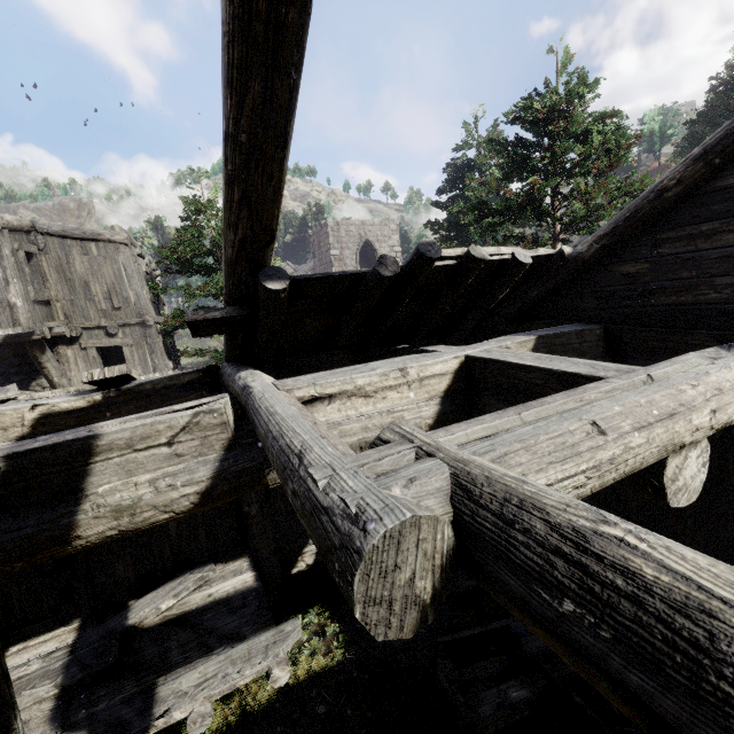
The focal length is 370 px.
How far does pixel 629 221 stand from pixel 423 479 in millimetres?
4933

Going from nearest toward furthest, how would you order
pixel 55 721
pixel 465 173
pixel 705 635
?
pixel 705 635, pixel 55 721, pixel 465 173

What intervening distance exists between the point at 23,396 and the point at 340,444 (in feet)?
18.5

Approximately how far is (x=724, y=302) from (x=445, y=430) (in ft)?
13.8

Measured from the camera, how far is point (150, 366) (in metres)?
12.2

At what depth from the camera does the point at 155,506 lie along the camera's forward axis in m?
2.76

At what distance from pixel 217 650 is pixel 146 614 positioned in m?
1.20

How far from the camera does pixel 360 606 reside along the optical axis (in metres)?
1.10

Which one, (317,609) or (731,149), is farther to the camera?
(317,609)

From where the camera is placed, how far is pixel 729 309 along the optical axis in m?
3.93

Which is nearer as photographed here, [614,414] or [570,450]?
[570,450]

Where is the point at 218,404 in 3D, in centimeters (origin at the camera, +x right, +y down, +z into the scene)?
(-120, 30, 296)

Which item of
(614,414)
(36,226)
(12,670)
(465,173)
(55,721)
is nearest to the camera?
(614,414)

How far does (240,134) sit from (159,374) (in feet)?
12.5

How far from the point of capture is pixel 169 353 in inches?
627

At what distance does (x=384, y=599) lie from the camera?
1.13 meters

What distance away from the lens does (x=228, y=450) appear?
302 cm

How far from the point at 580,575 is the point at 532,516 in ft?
0.66

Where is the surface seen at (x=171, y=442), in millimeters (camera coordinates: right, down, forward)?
(-1500, 576, 2814)

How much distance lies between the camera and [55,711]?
146 inches

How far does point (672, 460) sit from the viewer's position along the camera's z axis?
7.55 feet

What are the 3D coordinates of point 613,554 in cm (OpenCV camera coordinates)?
(61, 46, 90)

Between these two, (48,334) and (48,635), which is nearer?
(48,635)
